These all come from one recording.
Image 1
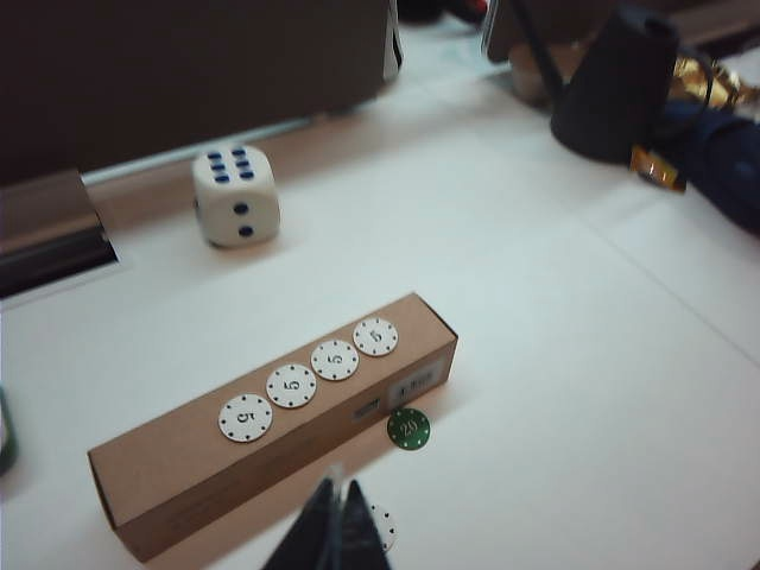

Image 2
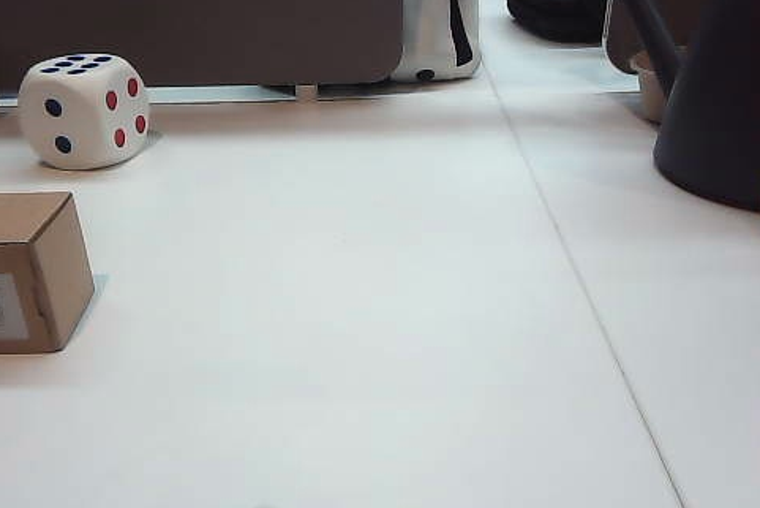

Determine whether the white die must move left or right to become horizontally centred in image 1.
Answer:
Right.
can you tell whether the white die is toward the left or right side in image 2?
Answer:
Left.
